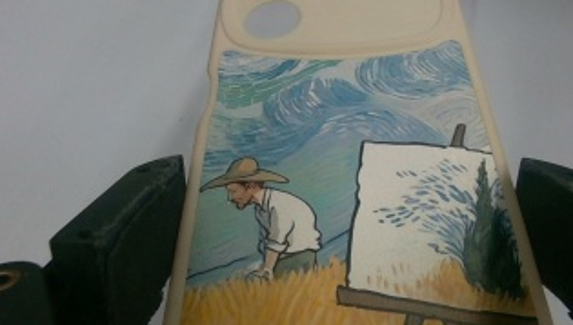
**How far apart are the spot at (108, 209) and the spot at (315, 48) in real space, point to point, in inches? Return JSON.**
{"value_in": 2.5}

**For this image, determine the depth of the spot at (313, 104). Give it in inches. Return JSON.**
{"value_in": 3.7}

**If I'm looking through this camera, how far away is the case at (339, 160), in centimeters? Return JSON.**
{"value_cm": 8.6}

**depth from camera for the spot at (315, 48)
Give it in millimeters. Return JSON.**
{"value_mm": 105}

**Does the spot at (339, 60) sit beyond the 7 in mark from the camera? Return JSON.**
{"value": false}

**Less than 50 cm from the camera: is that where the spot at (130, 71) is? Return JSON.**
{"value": true}

